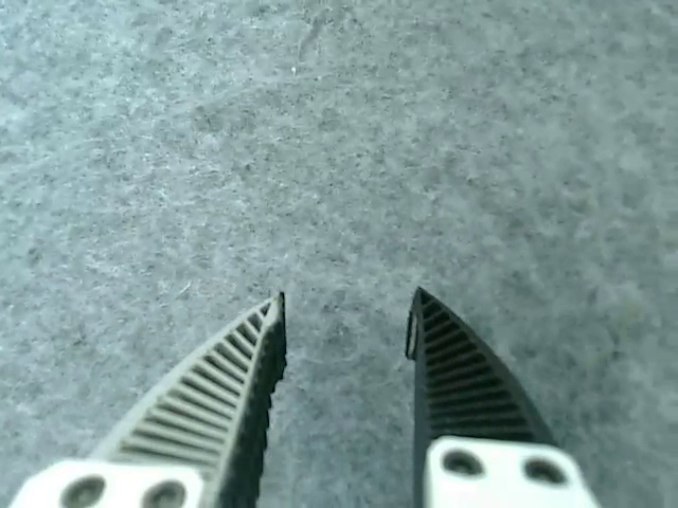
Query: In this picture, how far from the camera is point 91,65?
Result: 15.7 cm
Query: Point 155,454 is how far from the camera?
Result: 8.1 cm
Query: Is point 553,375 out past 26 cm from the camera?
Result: no
